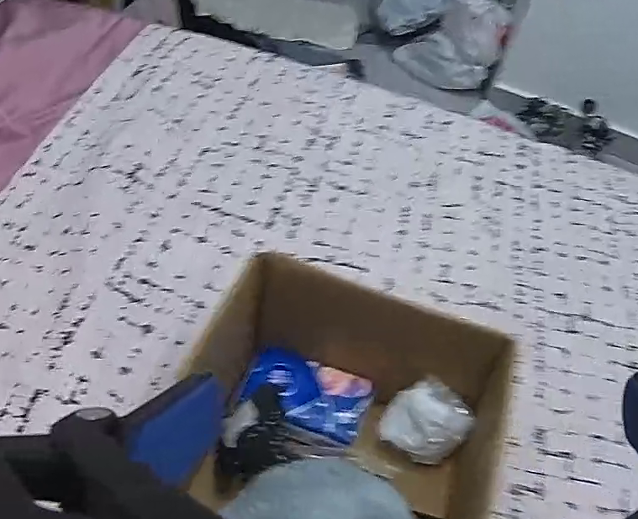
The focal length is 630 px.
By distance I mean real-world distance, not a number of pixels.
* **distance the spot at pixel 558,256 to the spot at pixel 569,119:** 111.8 cm.
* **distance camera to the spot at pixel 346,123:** 64.0 cm.
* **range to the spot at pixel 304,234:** 51.4 cm.
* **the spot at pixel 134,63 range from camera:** 65.1 cm.
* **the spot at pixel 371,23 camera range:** 183.0 cm.
